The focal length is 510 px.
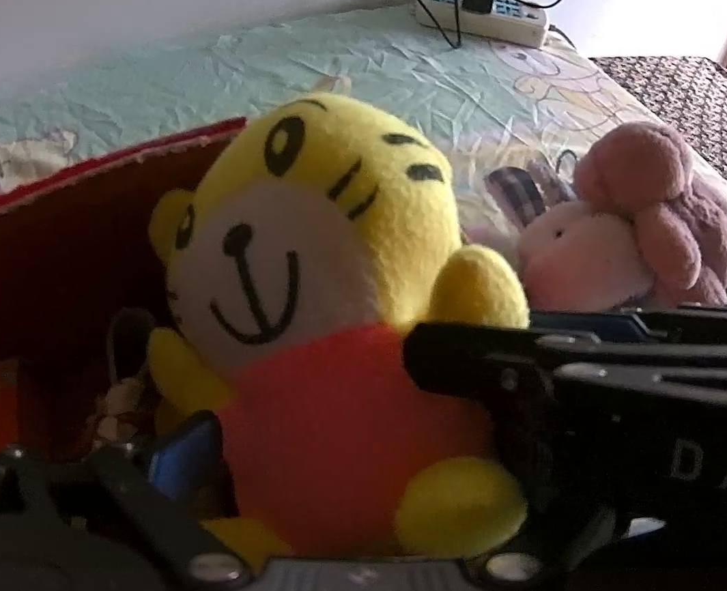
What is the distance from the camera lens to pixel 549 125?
45.1 centimetres

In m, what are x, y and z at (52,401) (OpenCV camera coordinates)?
(-0.163, 0.056, 0.227)

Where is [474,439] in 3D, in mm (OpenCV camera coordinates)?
(27, 35, 119)

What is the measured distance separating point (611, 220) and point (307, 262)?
0.585 feet

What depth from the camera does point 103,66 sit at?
0.482m

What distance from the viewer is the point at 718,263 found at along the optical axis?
21.6cm

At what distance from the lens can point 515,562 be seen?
0.061 m

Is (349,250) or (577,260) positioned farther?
(577,260)

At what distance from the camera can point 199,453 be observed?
12.2cm

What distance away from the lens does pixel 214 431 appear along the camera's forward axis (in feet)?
0.434

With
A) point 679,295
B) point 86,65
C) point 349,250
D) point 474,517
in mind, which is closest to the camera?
point 474,517

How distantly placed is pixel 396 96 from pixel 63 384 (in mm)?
379

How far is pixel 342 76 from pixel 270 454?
42.8cm

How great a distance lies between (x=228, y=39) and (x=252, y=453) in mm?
523

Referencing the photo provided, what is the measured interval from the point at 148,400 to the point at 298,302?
115mm

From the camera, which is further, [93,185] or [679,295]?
[679,295]

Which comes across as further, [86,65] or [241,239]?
[86,65]

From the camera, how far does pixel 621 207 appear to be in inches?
9.54

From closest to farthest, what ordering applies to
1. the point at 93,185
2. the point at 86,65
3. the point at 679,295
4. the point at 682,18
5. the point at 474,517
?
the point at 474,517
the point at 93,185
the point at 679,295
the point at 86,65
the point at 682,18

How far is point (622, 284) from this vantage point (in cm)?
23.4

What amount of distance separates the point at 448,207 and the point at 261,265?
0.059 meters

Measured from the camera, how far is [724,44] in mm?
982

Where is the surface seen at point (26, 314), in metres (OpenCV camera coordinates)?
(-0.168, 0.010, 0.213)
